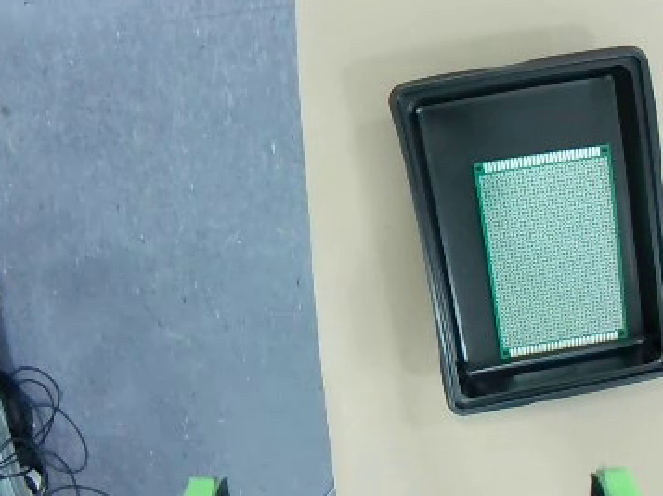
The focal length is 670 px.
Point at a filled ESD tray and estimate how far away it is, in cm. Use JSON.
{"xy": [429, 181], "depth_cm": 36.5}
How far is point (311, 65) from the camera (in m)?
0.361
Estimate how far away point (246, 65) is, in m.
1.211
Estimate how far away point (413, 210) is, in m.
0.383
